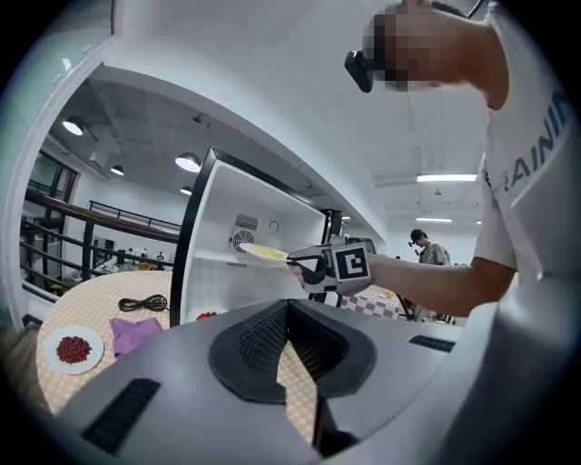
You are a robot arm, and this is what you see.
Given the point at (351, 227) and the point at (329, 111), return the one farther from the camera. The point at (351, 227)
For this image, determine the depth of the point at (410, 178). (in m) 2.85 m
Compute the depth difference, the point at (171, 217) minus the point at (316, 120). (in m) 2.63 m
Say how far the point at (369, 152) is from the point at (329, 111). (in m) 1.38 m
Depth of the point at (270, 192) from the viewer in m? 0.34 m
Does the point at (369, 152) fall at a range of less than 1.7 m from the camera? Nope
